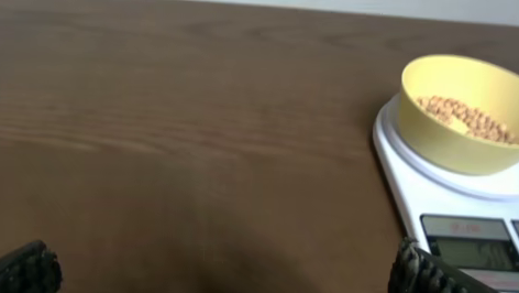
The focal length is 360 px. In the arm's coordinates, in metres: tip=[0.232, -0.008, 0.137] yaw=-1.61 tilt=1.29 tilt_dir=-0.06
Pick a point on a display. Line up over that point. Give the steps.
Display: pixel (481, 254)
Going straight down, the gripper lands: below the picture
Gap right in the picture ≈ 0.192 m
Gap up in the picture ≈ 0.087 m
Picture right, in the arm's axes = (cos(yaw), sin(yaw)) = (cos(-1.61), sin(-1.61)) = (-0.039, -0.999)
Picture up, in the arm's axes = (-sin(yaw), cos(yaw)) = (0.999, -0.039)
Move = gap right × picture right + gap up × picture up = 0.192 × (-0.039, -0.999) + 0.087 × (0.999, -0.039) = (0.079, -0.195) m
Target = tip + move = (0.232, -0.008) + (0.079, -0.195) = (0.311, -0.203) m
Distance to move = √(0.079² + (-0.195)²) = 0.210 m
Lined up before the move (within 0.02 m)? 0.210 ≥ 0.02, so no
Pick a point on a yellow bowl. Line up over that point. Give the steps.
Yellow bowl: pixel (465, 79)
Going straight down, the gripper lands: below the picture
Gap right in the picture ≈ 0.233 m
Gap up in the picture ≈ 0.242 m
Picture right, in the arm's axes = (cos(yaw), sin(yaw)) = (cos(-1.61), sin(-1.61)) = (-0.039, -0.999)
Picture up, in the arm's axes = (-sin(yaw), cos(yaw)) = (0.999, -0.039)
Move = gap right × picture right + gap up × picture up = 0.233 × (-0.039, -0.999) + 0.242 × (0.999, -0.039) = (0.233, -0.242) m
Target = tip + move = (0.232, -0.008) + (0.233, -0.242) = (0.465, -0.250) m
Distance to move = √(0.233² + (-0.242)²) = 0.336 m
Lined up before the move (within 0.02 m)? 0.336 ≥ 0.02, so no
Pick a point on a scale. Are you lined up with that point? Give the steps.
Scale: pixel (493, 221)
Going straight down, the gripper lands: below the picture
Gap right in the picture ≈ 0.215 m
Gap up in the picture ≈ 0.114 m
Picture right, in the arm's axes = (cos(yaw), sin(yaw)) = (cos(-1.61), sin(-1.61)) = (-0.039, -0.999)
Picture up, in the arm's axes = (-sin(yaw), cos(yaw)) = (0.999, -0.039)
Move = gap right × picture right + gap up × picture up = 0.215 × (-0.039, -0.999) + 0.114 × (0.999, -0.039) = (0.106, -0.219) m
Target = tip + move = (0.232, -0.008) + (0.106, -0.219) = (0.338, -0.227) m
Distance to move = √(0.106² + (-0.219)²) = 0.243 m
Lined up (within 0.02 m)? 0.243 ≥ 0.02, so no
